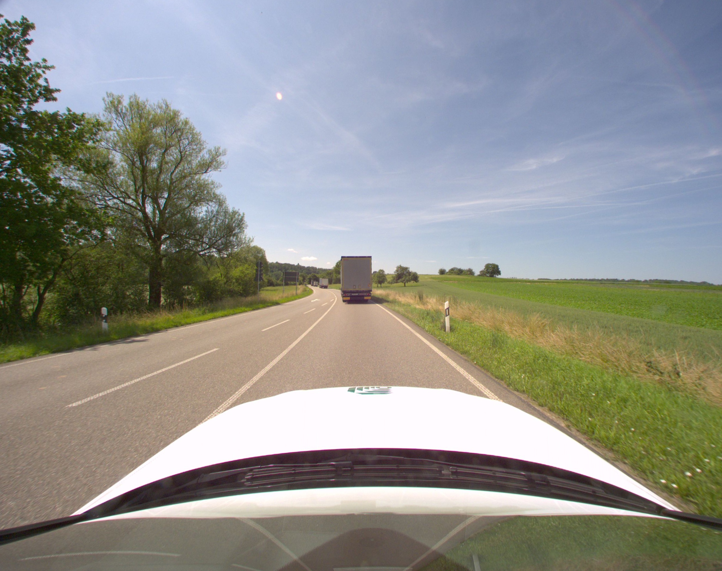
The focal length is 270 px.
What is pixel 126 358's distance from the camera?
608 centimetres

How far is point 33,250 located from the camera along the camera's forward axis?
13.1 m

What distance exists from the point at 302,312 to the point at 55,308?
13.8 m

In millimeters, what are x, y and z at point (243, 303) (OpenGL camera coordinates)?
(-9650, -1487, -21231)

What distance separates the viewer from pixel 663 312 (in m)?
22.3

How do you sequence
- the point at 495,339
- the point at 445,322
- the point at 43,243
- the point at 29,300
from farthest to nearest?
1. the point at 29,300
2. the point at 43,243
3. the point at 445,322
4. the point at 495,339

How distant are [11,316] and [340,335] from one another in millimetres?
15353

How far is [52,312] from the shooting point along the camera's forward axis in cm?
1541

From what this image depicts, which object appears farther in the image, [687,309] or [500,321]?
[687,309]

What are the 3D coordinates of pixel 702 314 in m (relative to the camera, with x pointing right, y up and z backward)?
(27.03, -2.39, -21.68)

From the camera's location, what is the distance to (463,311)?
10.2 m

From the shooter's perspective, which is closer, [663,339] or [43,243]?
[663,339]

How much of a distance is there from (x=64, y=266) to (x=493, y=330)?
697 inches

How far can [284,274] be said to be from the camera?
4234 centimetres

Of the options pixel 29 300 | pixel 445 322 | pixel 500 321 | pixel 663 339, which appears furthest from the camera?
pixel 29 300

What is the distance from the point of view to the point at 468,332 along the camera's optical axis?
757 cm

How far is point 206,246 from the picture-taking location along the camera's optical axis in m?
23.0

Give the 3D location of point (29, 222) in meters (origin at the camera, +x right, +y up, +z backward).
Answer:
(-12.04, 2.18, -9.68)

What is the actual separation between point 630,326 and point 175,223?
28838 mm

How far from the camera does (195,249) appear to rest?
26.0 m

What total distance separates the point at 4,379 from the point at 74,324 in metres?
13.0

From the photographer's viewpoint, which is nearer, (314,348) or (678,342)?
(314,348)

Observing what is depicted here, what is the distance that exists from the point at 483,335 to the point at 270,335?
20.8 feet
